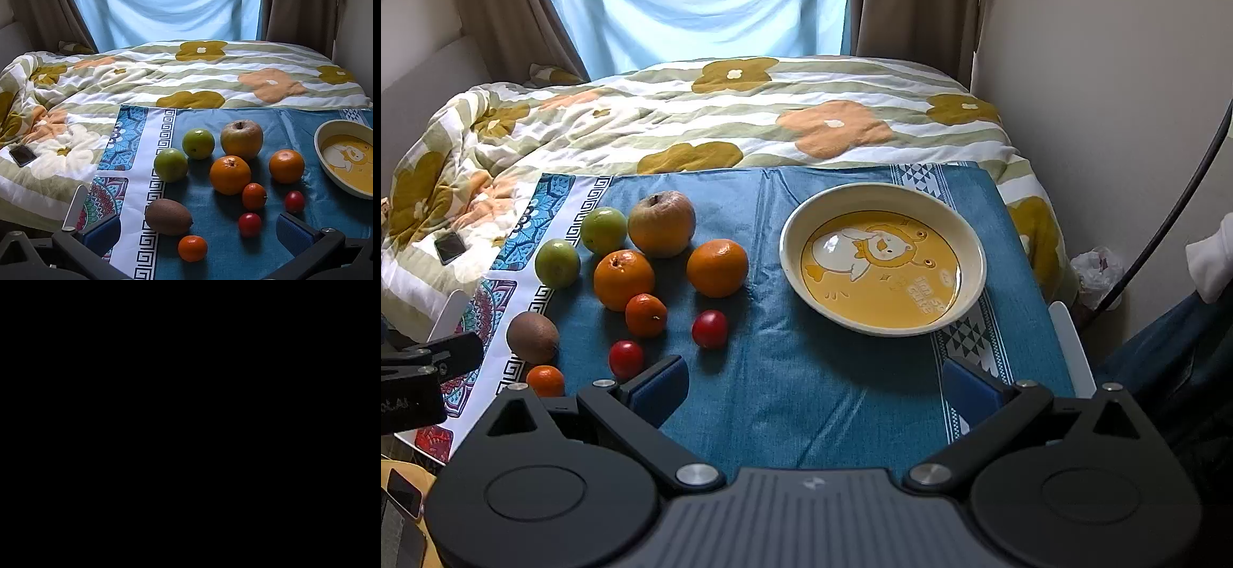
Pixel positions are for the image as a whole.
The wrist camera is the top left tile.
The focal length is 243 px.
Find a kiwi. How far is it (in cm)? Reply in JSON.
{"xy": [169, 217], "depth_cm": 31.2}
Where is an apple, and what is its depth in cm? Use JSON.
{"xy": [241, 139], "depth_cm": 38.5}
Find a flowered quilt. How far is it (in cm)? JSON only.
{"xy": [170, 75], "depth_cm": 108.5}
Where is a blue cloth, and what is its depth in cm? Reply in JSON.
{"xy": [228, 260], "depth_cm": 29.8}
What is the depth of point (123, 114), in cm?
52.1
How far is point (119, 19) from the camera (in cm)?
145.5
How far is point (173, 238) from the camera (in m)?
0.325
